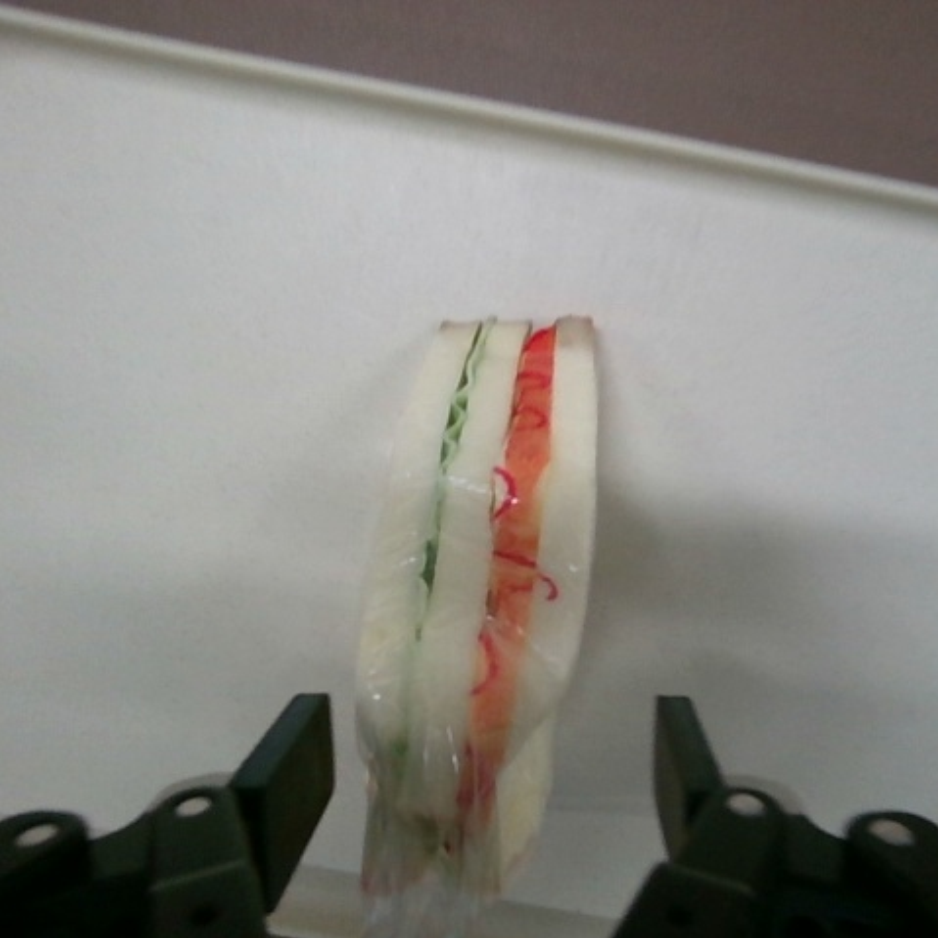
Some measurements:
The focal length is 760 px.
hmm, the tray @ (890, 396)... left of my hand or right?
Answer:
right
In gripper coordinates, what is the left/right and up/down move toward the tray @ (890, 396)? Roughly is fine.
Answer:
11 cm to the right; 7 cm up
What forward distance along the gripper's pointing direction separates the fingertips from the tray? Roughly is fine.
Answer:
8 cm
